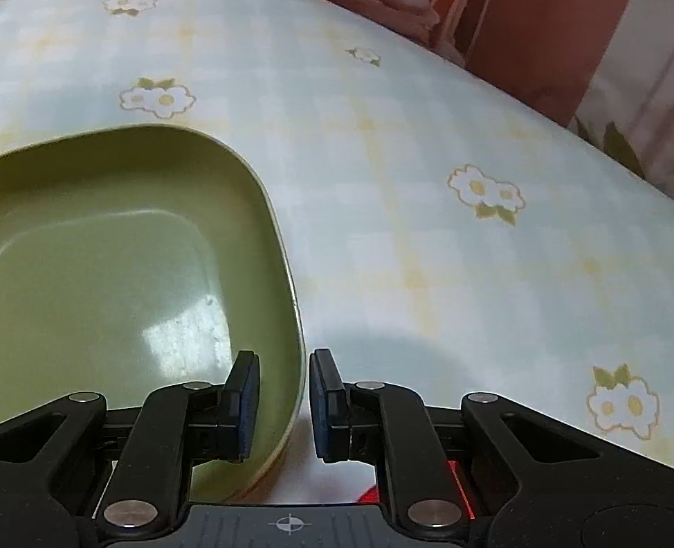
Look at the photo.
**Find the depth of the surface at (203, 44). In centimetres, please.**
33.2 centimetres from the camera.

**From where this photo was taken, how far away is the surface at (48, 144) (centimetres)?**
Approximately 17.6 centimetres.

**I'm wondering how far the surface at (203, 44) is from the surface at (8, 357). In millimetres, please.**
About 260 millimetres.

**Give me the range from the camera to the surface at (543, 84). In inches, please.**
I'd estimate 16.3 inches.

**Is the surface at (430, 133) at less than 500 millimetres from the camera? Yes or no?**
Yes.

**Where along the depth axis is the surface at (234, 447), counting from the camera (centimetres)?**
Roughly 9.3 centimetres from the viewpoint.

